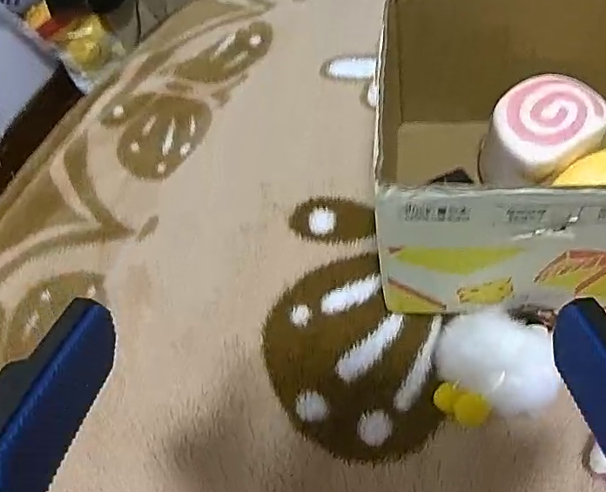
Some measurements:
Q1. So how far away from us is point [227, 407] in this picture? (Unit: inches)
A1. Approx. 10.9 inches

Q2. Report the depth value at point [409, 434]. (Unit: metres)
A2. Approx. 0.254 metres

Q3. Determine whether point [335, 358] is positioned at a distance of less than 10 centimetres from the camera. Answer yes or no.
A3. No

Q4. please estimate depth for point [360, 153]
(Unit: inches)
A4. Approx. 14.0 inches

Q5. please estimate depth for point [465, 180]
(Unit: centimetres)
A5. Approx. 29.5 centimetres

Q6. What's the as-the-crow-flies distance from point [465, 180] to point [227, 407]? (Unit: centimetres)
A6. Approx. 18.1 centimetres

